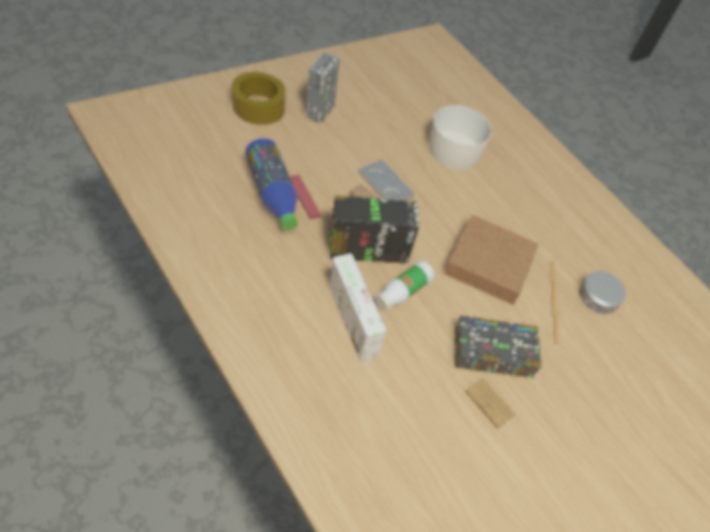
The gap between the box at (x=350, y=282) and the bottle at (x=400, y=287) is 32 mm.
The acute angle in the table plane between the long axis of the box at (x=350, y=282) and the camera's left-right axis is 70°.
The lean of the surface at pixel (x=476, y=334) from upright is 90°.
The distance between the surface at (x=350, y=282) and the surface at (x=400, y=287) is 107 mm.
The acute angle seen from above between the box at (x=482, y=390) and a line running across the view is 54°.
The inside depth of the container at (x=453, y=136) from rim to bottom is 66 mm.
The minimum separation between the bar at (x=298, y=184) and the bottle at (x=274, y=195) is 13 mm.
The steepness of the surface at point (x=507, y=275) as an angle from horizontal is 1°.
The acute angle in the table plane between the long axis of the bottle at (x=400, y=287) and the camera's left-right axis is 43°.
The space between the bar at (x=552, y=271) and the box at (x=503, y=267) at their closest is 38 mm.
